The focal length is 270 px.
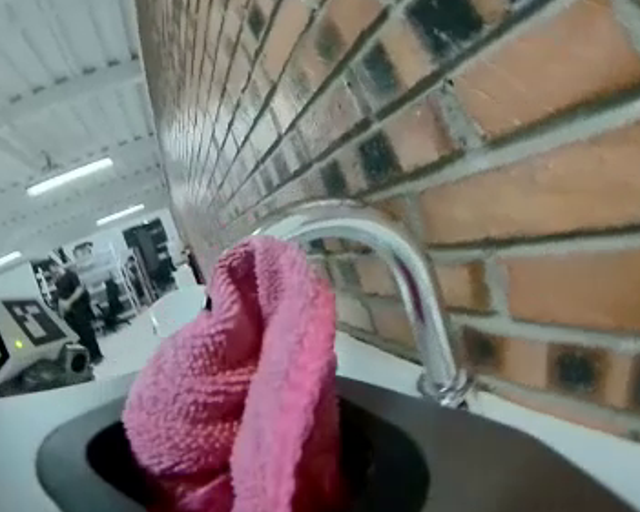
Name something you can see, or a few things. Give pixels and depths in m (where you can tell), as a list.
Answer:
- brick wall (560, 42)
- cloth (234, 379): 0.066 m
- faucet (416, 286): 0.168 m

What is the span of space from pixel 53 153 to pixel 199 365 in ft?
13.861

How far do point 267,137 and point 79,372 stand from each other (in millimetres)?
408

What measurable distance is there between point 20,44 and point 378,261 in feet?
8.729

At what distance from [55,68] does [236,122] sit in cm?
245.6

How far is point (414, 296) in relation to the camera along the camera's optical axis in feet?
0.561

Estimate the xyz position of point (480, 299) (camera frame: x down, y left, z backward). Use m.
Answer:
(0.036, -0.130, -0.222)

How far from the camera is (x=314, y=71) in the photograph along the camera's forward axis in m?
0.263

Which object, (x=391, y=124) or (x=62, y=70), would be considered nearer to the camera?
(x=391, y=124)

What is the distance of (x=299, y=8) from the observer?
0.742 feet

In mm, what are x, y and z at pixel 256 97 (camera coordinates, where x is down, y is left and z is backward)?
(-250, 89, -387)

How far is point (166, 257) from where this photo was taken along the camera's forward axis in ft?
12.010

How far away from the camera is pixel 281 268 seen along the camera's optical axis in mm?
76

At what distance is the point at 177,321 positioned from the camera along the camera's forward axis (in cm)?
207.5

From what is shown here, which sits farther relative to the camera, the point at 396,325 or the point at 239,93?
the point at 239,93

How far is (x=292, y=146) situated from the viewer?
0.369 m

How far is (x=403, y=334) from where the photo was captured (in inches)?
12.78

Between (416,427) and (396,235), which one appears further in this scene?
(396,235)
